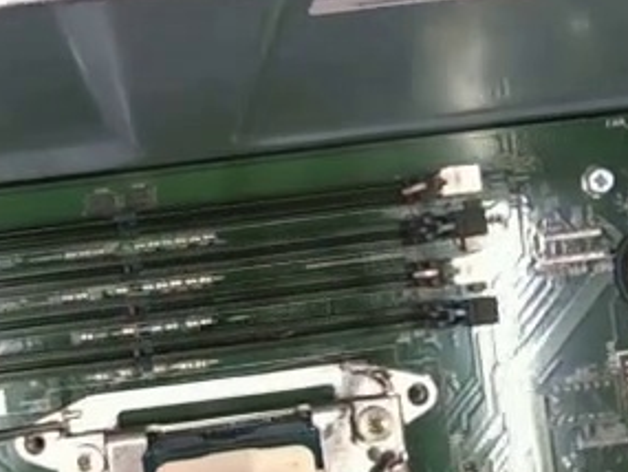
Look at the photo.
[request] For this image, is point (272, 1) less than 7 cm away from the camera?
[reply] no
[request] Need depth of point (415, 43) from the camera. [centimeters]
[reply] That's 13.9 cm.
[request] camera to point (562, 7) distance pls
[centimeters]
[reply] 13.3 cm.
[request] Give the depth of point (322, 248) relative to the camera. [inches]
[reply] It's 8.6 in away.
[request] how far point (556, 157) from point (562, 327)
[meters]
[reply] ~0.043 m
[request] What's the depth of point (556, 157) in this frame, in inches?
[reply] The depth is 9.1 in.
